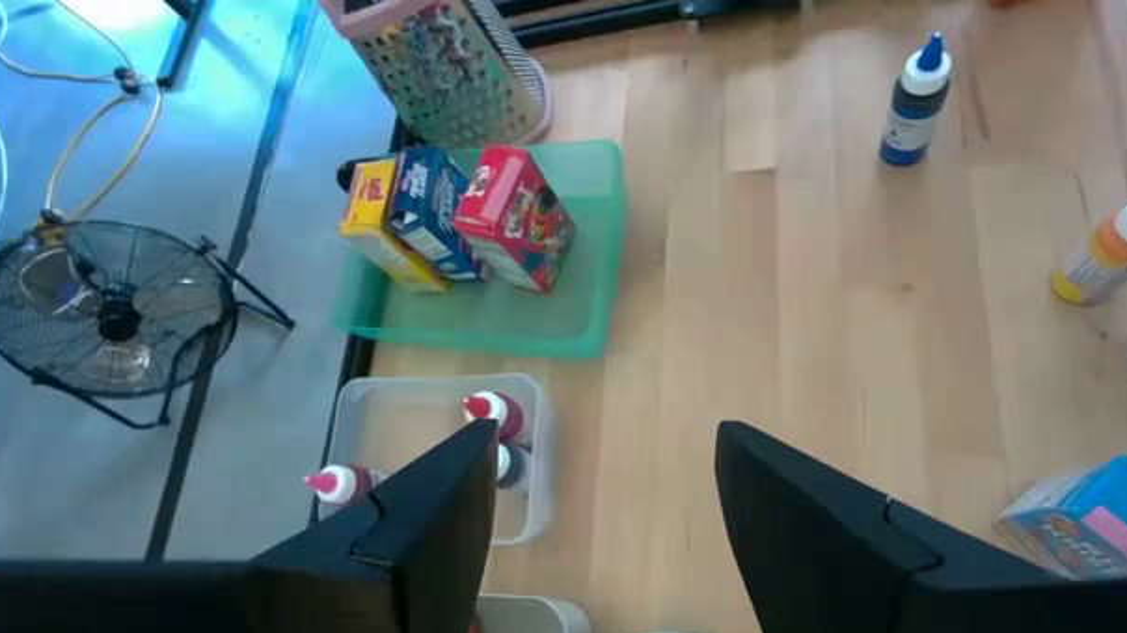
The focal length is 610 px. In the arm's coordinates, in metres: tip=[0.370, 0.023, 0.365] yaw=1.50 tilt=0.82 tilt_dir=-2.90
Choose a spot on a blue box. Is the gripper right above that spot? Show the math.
Blue box: pixel (1079, 525)
Spot straight below the gripper: (731, 566)
Error right in the picture ≈ 0.169 m
Error up in the picture ≈ 0.007 m
Picture right, in the arm's axes = (cos(yaw), sin(yaw)) = (cos(1.50), sin(1.50)) = (0.071, 0.997)
Picture up, in the arm's axes = (-sin(yaw), cos(yaw)) = (-0.997, 0.071)
Move = error right × picture right + error up × picture up = 0.169 × (0.071, 0.997) + 0.007 × (-0.997, 0.071) = (0.005, 0.169) m
New position = tip + move = (0.370, 0.023) + (0.005, 0.169) = (0.375, 0.192) m
Distance to move = √(0.005² + 0.169²) = 0.169 m
Lined up (within 0.02 m)? 0.169 ≥ 0.02, so no
